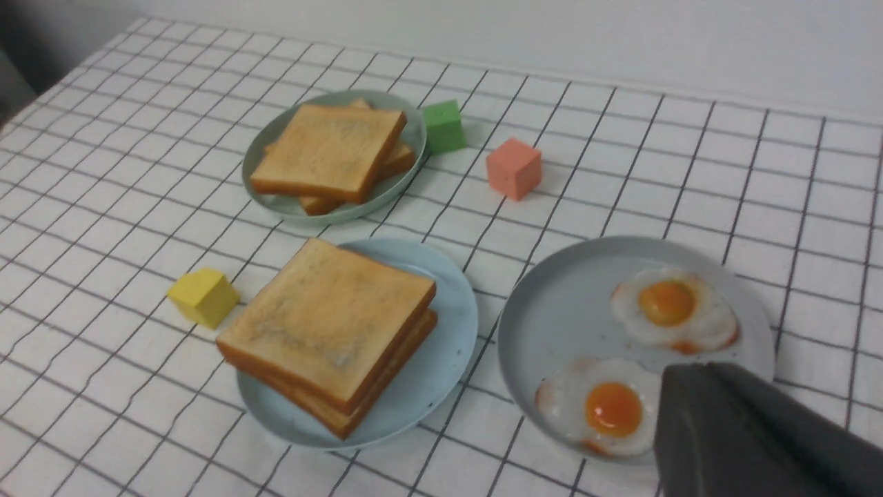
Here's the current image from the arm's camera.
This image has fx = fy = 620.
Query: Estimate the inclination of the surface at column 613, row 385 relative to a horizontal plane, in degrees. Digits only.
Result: 11
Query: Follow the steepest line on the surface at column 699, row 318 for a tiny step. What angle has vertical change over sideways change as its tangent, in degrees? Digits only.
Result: 4
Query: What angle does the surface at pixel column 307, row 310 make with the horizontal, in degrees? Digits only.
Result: 5
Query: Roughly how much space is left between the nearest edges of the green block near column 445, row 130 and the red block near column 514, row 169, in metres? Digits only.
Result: 0.061
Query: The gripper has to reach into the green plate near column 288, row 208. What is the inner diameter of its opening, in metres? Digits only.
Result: 0.179
